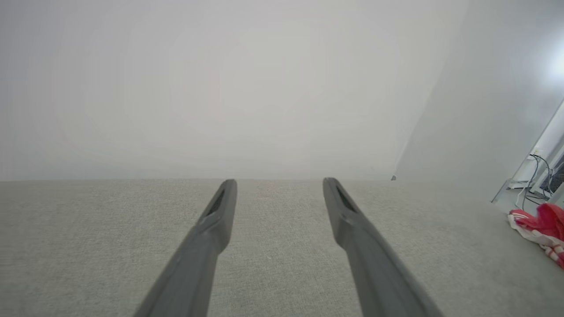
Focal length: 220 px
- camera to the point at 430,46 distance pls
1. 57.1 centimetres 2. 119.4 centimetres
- 1. 57.1 centimetres
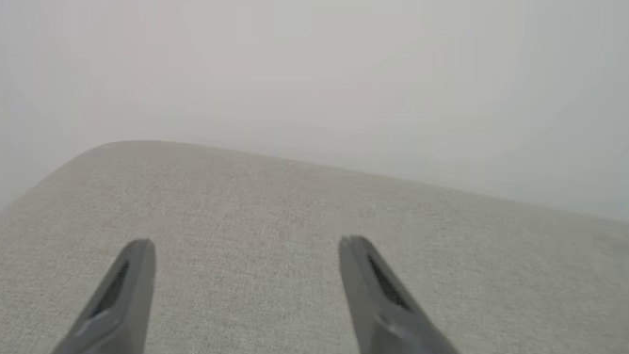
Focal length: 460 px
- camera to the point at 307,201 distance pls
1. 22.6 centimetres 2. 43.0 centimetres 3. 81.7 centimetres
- 2. 43.0 centimetres
